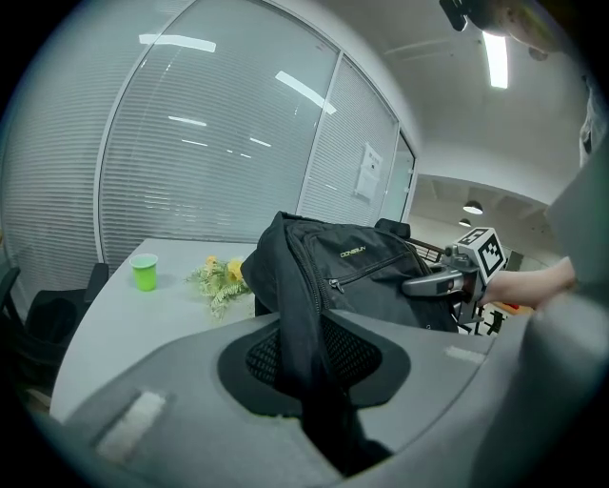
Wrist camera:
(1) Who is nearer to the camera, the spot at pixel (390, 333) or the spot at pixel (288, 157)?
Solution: Of the spot at pixel (390, 333) and the spot at pixel (288, 157), the shallower in depth is the spot at pixel (390, 333).
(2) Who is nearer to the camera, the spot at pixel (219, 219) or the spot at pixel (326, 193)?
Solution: Of the spot at pixel (219, 219) and the spot at pixel (326, 193), the shallower in depth is the spot at pixel (219, 219).
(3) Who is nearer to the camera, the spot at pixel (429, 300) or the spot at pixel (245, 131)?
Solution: Of the spot at pixel (429, 300) and the spot at pixel (245, 131), the shallower in depth is the spot at pixel (429, 300).
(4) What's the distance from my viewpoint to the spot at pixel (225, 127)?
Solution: Measured from the camera, the spot at pixel (225, 127) is 52.0 centimetres away.
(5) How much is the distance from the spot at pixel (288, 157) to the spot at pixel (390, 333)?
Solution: The real-world distance between the spot at pixel (288, 157) and the spot at pixel (390, 333) is approximately 88.4 centimetres.
